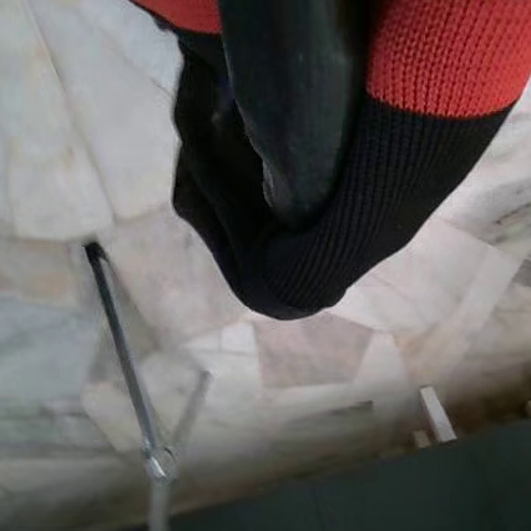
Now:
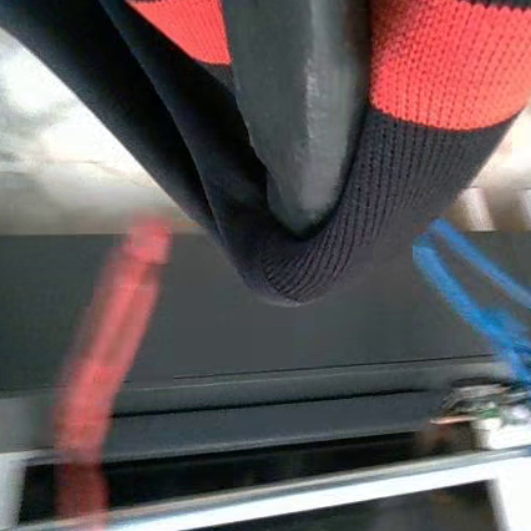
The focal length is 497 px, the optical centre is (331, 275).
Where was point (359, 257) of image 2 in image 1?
on the gripper
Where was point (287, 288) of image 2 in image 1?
on the gripper
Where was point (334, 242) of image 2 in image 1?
on the gripper
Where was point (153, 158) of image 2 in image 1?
on the gripper
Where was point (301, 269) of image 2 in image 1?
on the gripper
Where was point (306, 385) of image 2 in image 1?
out of view
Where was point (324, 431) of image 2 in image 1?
out of view
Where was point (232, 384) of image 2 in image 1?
out of view
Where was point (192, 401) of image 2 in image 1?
out of view
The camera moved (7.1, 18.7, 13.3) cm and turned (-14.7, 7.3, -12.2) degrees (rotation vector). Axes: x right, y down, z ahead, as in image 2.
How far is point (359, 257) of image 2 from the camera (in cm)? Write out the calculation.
Match in image 1: it moves with the camera, so can't triangulate
Depth ≈ 7.5 cm
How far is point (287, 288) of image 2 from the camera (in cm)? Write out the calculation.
Match in image 1: it moves with the camera, so can't triangulate
Depth ≈ 8.7 cm
